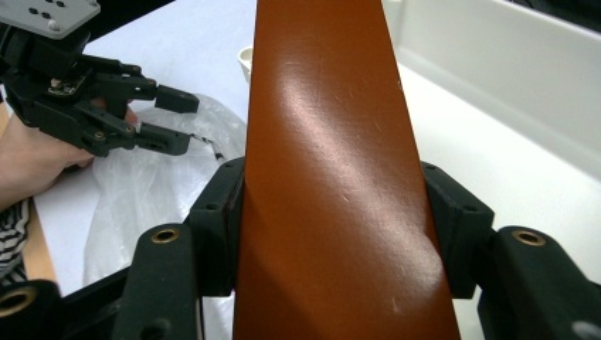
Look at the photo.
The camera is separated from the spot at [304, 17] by thirteen centimetres.
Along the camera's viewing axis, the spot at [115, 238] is twenty-six centimetres out.
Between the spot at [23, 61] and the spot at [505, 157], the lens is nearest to the spot at [23, 61].
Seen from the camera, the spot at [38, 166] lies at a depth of twenty-seven centimetres.
